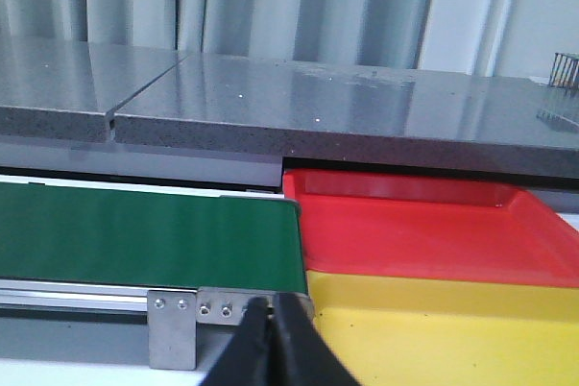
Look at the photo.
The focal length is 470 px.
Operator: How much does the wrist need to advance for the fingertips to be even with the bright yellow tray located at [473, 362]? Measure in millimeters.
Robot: 207mm.
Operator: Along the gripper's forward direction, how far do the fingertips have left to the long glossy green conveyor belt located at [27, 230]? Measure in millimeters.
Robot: I'd say 243mm.
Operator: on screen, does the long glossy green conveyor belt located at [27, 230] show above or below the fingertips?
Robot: The long glossy green conveyor belt located at [27, 230] appears above the fingertips in the image.
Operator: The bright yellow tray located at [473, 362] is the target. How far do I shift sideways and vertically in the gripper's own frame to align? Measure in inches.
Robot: Aligning the claw with the bright yellow tray located at [473, 362] in the gripper frame takes 6.1in right and 6.9in down.
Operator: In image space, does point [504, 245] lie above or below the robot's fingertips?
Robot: In the picture, point [504, 245] is above the robot's fingertips.
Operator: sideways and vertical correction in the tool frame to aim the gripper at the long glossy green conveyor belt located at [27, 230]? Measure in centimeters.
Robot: The sideways and vertical offset from the gripper's axis to the long glossy green conveyor belt located at [27, 230] is 19.4cm left and 8.1cm down.
